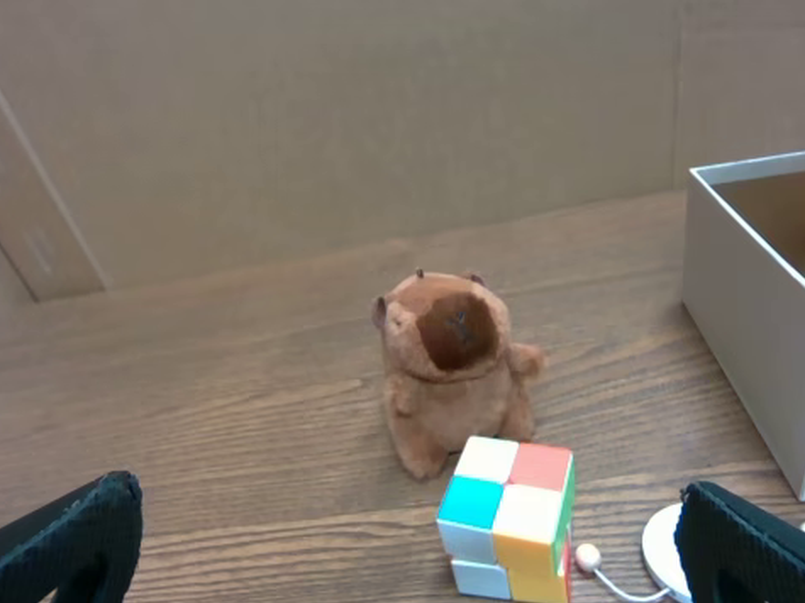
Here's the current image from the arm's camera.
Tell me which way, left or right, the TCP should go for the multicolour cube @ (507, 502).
right
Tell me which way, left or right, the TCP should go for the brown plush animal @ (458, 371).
right
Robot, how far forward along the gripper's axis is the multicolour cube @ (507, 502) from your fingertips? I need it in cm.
approximately 10.0 cm
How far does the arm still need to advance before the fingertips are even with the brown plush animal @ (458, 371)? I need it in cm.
approximately 16.6 cm
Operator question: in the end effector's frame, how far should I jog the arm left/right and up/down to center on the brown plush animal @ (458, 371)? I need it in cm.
2.3 cm right / 8.0 cm down
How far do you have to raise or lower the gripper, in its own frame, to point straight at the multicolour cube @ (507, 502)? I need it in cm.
10.3 cm down
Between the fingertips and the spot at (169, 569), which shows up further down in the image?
the spot at (169, 569)
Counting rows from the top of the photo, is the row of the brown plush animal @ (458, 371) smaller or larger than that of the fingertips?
smaller
